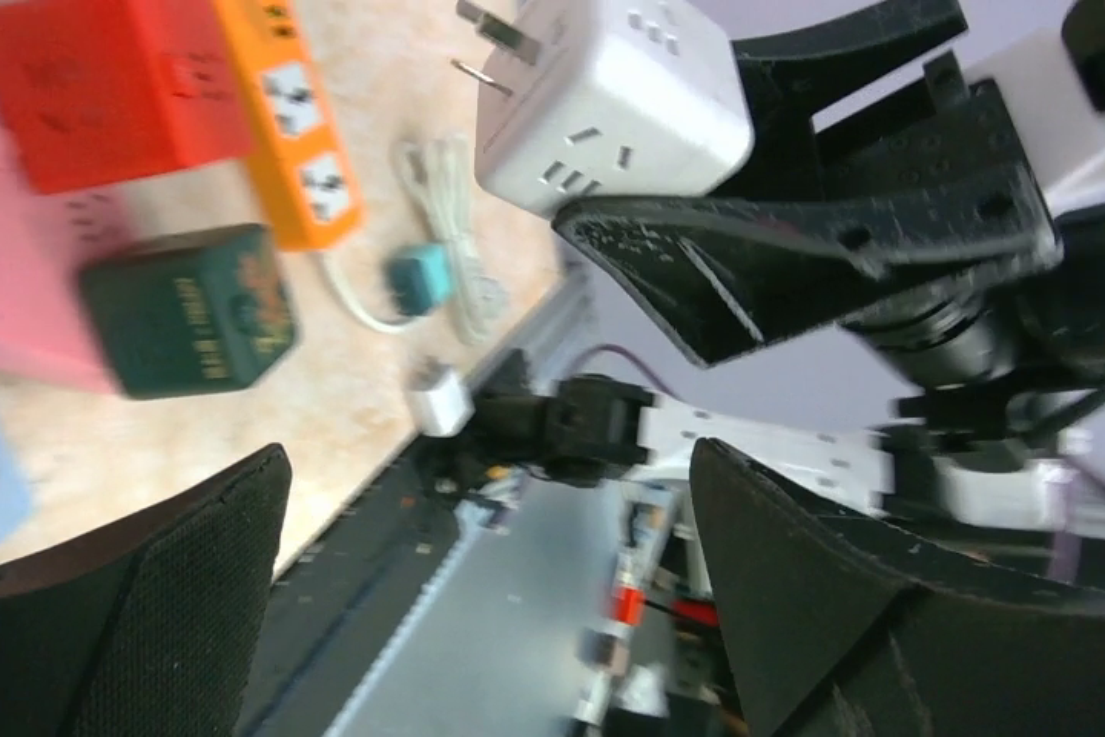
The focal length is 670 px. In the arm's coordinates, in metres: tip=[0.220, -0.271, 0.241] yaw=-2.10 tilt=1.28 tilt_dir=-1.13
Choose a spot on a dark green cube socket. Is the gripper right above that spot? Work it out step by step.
Dark green cube socket: pixel (188, 298)
Going straight down, the gripper lands at: (11, 430)
Error right in the image ≈ 0.025 m
Error up in the image ≈ 0.048 m
Image right, in the arm's axes = (cos(yaw), sin(yaw)) = (cos(-2.10), sin(-2.10)) = (-0.505, -0.863)
Image up, in the arm's axes = (-sin(yaw), cos(yaw)) = (0.863, -0.505)
Move = error right × image right + error up × image up = 0.025 × (-0.505, -0.863) + 0.048 × (0.863, -0.505) = (0.029, -0.046) m
Target = tip + move = (0.220, -0.271) + (0.029, -0.046) = (0.249, -0.317) m
Length of the move = √(0.029² + (-0.046)²) = 0.054 m
Lined up (within 0.02 m)? 0.054 ≥ 0.02, so no
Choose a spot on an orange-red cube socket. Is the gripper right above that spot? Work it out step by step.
Orange-red cube socket: pixel (111, 76)
Going straight down, the gripper lands at: (11, 430)
Error right in the image ≈ -0.008 m (measured in the arm's xy plane; from this camera angle, the point appears right of the landing spot)
Error up in the image ≈ 0.116 m
Image right, in the arm's axes = (cos(yaw), sin(yaw)) = (cos(-2.10), sin(-2.10)) = (-0.505, -0.863)
Image up, in the arm's axes = (-sin(yaw), cos(yaw)) = (0.863, -0.505)
Move = error right × image right + error up × image up = -0.008 × (-0.505, -0.863) + 0.116 × (0.863, -0.505) = (0.104, -0.052) m
Target = tip + move = (0.220, -0.271) + (0.104, -0.052) = (0.324, -0.323) m
Length of the move = √(0.104² + (-0.052)²) = 0.116 m
Lined up (within 0.02 m)? 0.116 ≥ 0.02, so no
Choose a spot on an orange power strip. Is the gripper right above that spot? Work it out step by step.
Orange power strip: pixel (300, 169)
Going straight down, the gripper lands at: (11, 430)
Error right in the image ≈ 0.135 m
Error up in the image ≈ 0.138 m
Image right, in the arm's axes = (cos(yaw), sin(yaw)) = (cos(-2.10), sin(-2.10)) = (-0.505, -0.863)
Image up, in the arm's axes = (-sin(yaw), cos(yaw)) = (0.863, -0.505)
Move = error right × image right + error up × image up = 0.135 × (-0.505, -0.863) + 0.138 × (0.863, -0.505) = (0.051, -0.186) m
Target = tip + move = (0.220, -0.271) + (0.051, -0.186) = (0.271, -0.457) m
Length of the move = √(0.051² + (-0.186)²) = 0.193 m
Lined up (within 0.02 m)? 0.193 ≥ 0.02, so no
